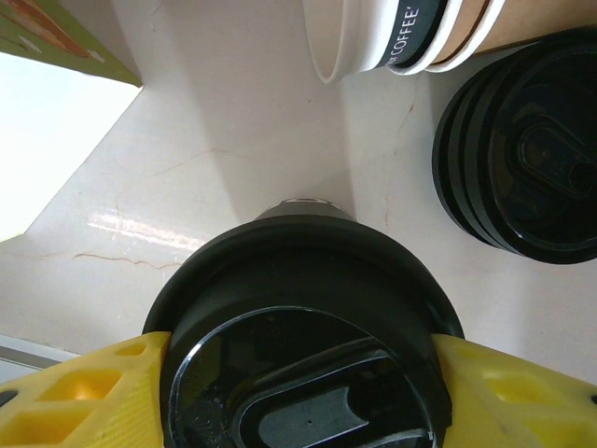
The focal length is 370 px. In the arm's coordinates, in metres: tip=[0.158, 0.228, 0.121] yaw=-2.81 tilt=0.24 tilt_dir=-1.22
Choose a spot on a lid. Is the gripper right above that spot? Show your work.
Lid: at (308, 373)
Spot straight below the gripper: (301, 355)
Error right in the picture ≈ 0.001 m
Error up in the picture ≈ 0.005 m (as if seen from straight overhead; perspective puts the point's pixel below the landing spot)
Picture right, in the arm's axes = (cos(yaw), sin(yaw)) = (cos(-2.81), sin(-2.81)) = (-0.946, -0.326)
Picture up, in the arm's axes = (-sin(yaw), cos(yaw)) = (0.326, -0.946)
Move = error right × picture right + error up × picture up = 0.001 × (-0.946, -0.326) + 0.005 × (0.326, -0.946) = (0.001, -0.005) m
New position = tip + move = (0.158, 0.228) + (0.001, -0.005) = (0.159, 0.223) m
Distance to move = √(0.001² + (-0.005)²) = 0.005 m
Lined up (within 0.02 m)? 0.005 < 0.02, so yes
